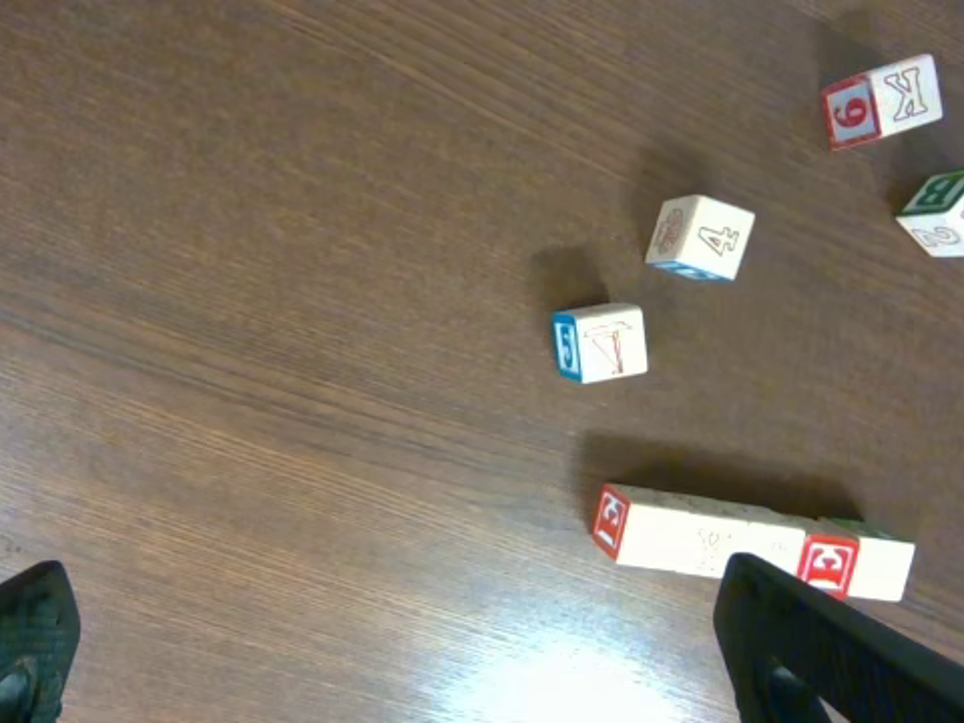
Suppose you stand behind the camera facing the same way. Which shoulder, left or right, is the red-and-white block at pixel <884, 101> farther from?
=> left
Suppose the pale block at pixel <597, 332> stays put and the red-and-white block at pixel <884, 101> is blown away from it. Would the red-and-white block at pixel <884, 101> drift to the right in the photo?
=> yes
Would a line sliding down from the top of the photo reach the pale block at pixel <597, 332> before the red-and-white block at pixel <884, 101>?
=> no
